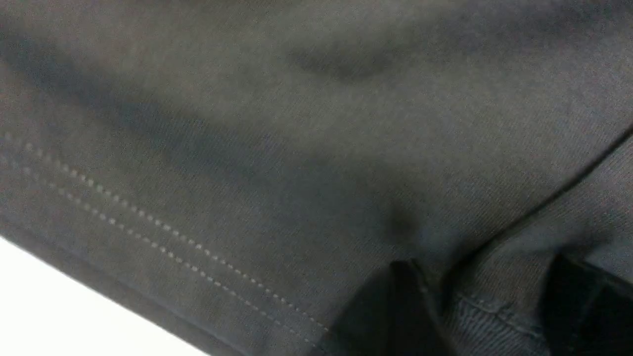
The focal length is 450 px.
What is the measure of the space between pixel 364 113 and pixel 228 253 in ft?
0.180

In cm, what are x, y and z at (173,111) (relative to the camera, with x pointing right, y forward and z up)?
(-3.7, 11.5, 1.8)

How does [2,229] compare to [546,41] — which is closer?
[546,41]

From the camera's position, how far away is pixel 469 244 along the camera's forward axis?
0.383 ft

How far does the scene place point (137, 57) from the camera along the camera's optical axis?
0.110 metres

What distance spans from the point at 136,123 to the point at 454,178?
8.3 cm

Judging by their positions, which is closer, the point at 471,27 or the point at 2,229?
the point at 471,27

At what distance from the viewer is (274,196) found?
0.120 m

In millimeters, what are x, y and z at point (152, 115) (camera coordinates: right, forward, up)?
(-43, 116, 18)

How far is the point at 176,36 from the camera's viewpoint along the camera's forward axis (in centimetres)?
10.8

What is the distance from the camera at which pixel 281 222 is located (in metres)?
0.122

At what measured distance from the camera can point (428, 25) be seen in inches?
4.16

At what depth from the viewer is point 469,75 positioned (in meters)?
0.107

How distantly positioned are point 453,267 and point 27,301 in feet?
0.404

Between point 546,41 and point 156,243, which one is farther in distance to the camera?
point 156,243

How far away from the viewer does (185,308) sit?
0.432 ft

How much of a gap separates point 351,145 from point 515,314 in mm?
61

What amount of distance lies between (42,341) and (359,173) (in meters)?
0.109

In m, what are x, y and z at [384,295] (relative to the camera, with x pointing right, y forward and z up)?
(0.018, 0.124, -0.031)

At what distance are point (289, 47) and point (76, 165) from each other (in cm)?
6.6

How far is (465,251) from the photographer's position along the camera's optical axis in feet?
0.386
